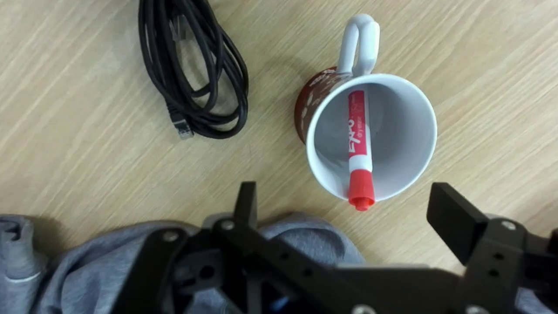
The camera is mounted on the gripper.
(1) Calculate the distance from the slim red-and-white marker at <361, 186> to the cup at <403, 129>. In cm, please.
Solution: 8.0 cm.
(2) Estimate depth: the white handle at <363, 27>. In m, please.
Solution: 0.203 m.
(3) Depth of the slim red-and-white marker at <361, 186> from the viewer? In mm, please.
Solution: 212 mm.
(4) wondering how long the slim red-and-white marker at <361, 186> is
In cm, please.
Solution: 8.9 cm.
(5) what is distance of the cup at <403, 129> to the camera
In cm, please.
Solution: 26.1 cm.
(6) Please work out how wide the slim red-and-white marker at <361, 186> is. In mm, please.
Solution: 15 mm.
